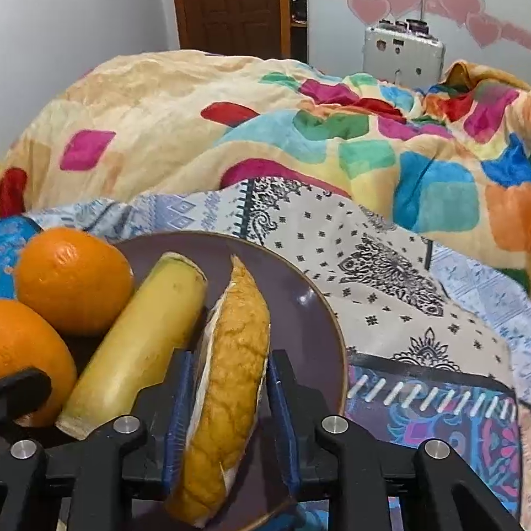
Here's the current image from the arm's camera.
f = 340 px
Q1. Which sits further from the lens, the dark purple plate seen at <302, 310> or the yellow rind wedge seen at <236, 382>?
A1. dark purple plate

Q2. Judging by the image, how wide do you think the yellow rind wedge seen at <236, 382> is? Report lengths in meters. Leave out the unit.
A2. 0.020

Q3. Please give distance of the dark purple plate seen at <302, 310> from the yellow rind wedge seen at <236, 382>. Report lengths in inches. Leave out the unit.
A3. 3.2

